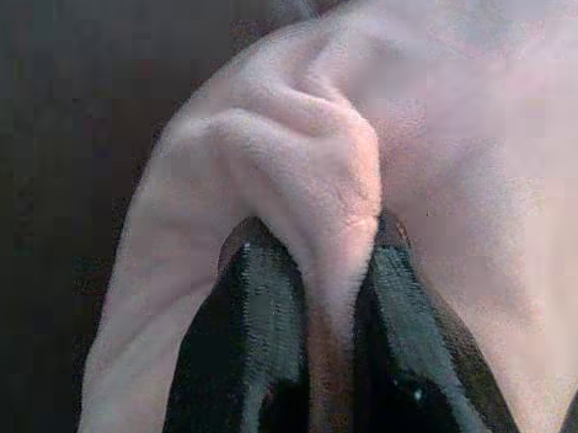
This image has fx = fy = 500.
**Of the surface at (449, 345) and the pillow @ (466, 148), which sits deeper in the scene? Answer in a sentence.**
Out of the surface at (449, 345) and the pillow @ (466, 148), the one further from the camera is the pillow @ (466, 148).

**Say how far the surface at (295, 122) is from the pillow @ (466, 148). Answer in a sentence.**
The straight-line distance between the surface at (295, 122) and the pillow @ (466, 148) is 0.039 m.

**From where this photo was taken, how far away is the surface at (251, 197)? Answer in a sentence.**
The camera is separated from the surface at (251, 197) by 0.084 m.

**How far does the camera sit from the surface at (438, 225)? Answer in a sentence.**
The surface at (438, 225) has a depth from the camera of 0.097 m.

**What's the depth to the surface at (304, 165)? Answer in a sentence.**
The surface at (304, 165) is at a depth of 0.077 m.

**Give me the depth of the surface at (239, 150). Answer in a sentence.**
From the viewpoint of this photo, the surface at (239, 150) is 0.086 m away.

